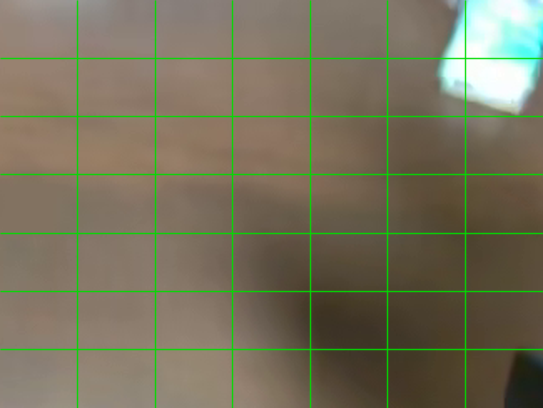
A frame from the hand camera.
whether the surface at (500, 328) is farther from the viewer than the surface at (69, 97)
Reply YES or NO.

NO

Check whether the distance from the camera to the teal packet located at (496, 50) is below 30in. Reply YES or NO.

YES

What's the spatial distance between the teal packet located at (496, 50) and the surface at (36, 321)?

Estimated: 12.6in.

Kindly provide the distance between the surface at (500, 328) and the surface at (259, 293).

Roughly 5.0in.

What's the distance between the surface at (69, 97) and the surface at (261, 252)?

6.8in

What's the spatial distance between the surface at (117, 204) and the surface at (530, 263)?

roughly 9.3in

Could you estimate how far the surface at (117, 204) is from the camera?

Maybe 12.7in.

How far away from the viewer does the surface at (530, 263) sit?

12.3in or so.

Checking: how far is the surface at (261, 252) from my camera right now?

The depth is 12.2in.

